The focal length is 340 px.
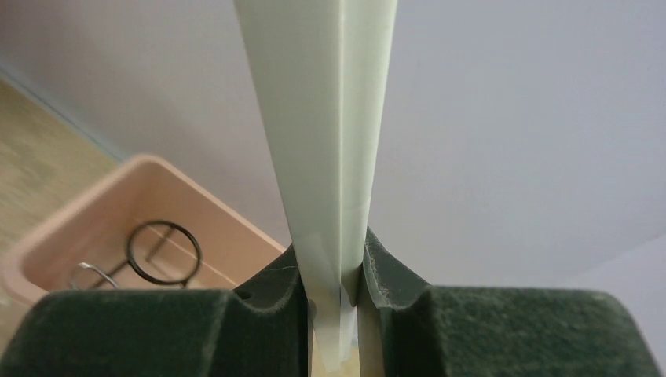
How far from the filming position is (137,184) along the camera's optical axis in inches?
16.28

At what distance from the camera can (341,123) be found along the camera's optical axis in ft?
0.216

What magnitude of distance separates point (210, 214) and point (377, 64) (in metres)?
0.434

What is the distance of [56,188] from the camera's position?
0.458 m

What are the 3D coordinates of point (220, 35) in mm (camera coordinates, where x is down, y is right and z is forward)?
(-206, -155, 440)

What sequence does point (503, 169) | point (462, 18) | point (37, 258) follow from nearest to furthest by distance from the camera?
point (37, 258), point (462, 18), point (503, 169)

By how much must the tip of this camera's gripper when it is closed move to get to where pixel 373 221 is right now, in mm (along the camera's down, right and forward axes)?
(28, 56, 403)

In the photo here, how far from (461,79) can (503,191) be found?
17.9cm

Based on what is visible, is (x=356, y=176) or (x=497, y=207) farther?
(x=497, y=207)

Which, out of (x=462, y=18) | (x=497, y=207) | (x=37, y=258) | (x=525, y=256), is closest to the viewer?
(x=37, y=258)

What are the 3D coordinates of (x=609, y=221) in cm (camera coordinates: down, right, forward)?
(4.1, 39.6, 49.5)

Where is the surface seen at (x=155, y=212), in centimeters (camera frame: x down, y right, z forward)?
(2.4, -24.6, 45.2)

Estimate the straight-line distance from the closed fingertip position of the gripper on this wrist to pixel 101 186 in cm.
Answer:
31.5

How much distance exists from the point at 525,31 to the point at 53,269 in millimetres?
554

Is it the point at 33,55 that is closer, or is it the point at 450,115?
the point at 450,115

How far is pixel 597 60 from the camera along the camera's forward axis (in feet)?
1.260

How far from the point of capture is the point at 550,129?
1.430 feet

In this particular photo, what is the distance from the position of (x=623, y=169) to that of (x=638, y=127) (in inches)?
2.33

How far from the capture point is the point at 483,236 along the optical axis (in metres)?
0.540

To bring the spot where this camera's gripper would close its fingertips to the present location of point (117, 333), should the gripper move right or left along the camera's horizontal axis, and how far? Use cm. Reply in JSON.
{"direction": "left", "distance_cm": 2.0}

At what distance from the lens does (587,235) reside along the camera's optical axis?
512 millimetres

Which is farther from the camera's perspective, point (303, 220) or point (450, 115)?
point (450, 115)

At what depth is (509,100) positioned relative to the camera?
1.387 ft

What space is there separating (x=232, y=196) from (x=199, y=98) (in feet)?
0.543

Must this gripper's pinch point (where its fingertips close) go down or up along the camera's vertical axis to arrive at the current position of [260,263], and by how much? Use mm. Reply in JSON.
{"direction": "down", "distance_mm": 85}

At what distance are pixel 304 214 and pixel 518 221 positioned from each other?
52.0cm

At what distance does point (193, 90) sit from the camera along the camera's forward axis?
0.485 m
